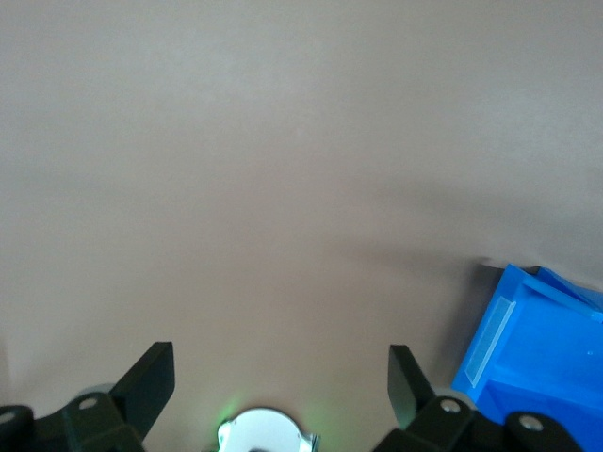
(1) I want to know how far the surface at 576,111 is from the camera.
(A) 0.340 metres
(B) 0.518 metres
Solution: B
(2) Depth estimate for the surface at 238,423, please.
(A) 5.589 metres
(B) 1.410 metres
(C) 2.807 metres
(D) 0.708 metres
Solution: D
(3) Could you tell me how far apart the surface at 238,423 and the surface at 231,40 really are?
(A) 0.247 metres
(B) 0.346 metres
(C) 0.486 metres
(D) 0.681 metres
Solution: D
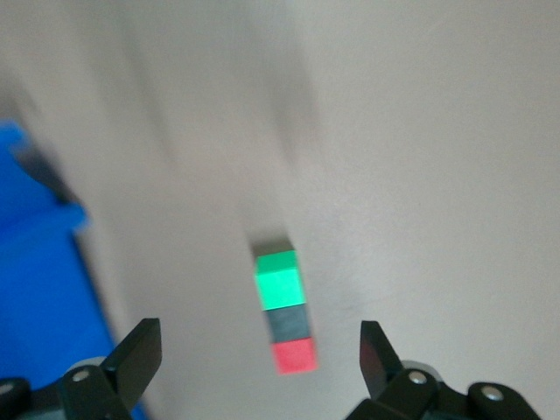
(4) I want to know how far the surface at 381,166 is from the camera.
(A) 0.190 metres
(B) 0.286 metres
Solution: B
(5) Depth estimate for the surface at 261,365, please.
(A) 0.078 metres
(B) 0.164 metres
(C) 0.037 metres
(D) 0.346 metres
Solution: D
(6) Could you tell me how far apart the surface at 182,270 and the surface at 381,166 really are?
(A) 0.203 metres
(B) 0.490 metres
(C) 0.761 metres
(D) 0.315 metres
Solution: A
